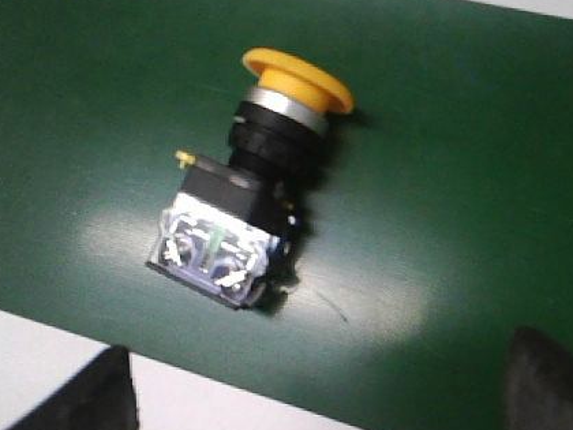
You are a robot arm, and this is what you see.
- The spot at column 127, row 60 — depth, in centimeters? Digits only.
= 25.3
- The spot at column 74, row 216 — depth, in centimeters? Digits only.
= 24.5
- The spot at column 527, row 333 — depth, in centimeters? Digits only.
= 11.0
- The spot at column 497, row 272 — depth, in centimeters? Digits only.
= 21.5
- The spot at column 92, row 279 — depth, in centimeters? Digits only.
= 23.9
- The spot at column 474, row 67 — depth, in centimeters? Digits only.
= 22.9
